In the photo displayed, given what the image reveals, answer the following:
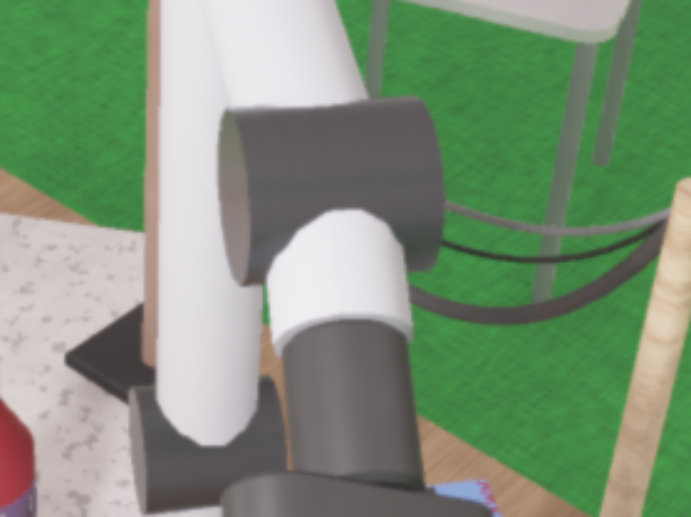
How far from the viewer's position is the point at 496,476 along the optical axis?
132.5 centimetres

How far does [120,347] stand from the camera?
137.5cm

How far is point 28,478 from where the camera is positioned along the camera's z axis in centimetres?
110.2

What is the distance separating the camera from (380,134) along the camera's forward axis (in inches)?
29.83

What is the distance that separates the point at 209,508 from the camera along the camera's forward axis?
1.078 metres

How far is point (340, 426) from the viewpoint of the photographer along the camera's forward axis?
0.712 meters

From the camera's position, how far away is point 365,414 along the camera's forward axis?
2.343 ft

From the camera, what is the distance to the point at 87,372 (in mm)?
1359

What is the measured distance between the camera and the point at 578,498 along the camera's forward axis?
2.298 meters
